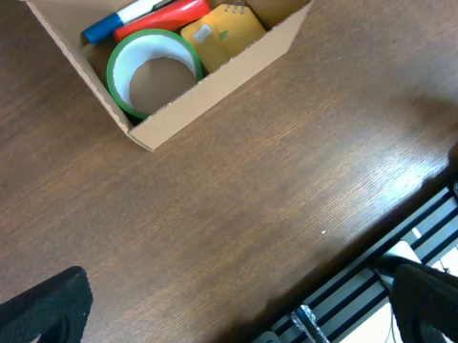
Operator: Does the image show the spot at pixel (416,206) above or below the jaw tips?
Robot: In the image, the spot at pixel (416,206) is above the jaw tips.
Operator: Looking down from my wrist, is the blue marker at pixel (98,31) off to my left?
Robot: yes
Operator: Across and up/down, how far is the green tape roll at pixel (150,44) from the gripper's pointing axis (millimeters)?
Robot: The gripper should go 96 millimeters to the left and 51 millimeters up.
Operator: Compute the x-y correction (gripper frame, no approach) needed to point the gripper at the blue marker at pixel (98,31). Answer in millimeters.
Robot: To line the gripper up with the blue marker at pixel (98,31) in its own frame, it should move 146 millimeters to the left and 63 millimeters up.
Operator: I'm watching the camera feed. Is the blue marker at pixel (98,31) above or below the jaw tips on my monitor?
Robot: In the image, the blue marker at pixel (98,31) is above the jaw tips.
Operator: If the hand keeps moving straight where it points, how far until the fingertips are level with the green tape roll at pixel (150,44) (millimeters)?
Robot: 267 millimeters ahead.
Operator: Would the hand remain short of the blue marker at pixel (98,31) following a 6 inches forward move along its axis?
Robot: yes
